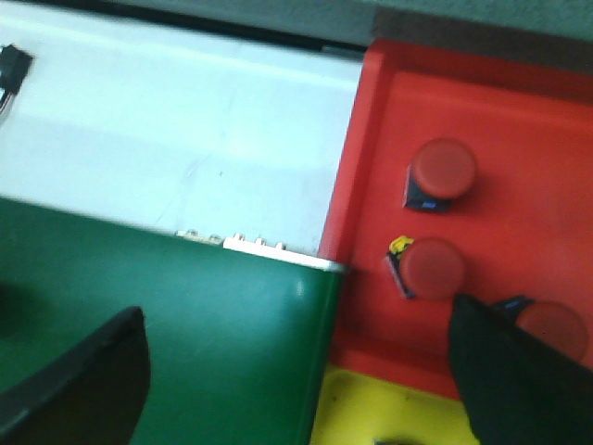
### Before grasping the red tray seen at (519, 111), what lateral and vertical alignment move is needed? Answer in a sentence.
In the wrist camera view, aligning the jaws with the red tray seen at (519, 111) takes a move of 16.6cm right and 2.0cm up.

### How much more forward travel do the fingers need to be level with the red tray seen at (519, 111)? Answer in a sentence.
The axial distance from the jaws to the red tray seen at (519, 111) is 25.7cm.

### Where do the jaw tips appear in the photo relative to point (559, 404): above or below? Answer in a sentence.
In the photo, the jaw tips are above point (559, 404).

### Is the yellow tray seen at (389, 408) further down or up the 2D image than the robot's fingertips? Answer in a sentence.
In the 2D image, the yellow tray seen at (389, 408) appears further down.

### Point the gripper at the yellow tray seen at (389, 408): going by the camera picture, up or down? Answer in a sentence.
In the gripper's camera frame, the direction toward the yellow tray seen at (389, 408) is down.

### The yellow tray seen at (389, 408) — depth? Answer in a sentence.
From the viewpoint of this photo, the yellow tray seen at (389, 408) is 32.6cm away.

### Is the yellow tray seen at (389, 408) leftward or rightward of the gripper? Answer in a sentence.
For alignment with the yellow tray seen at (389, 408), the direction of travel is right.

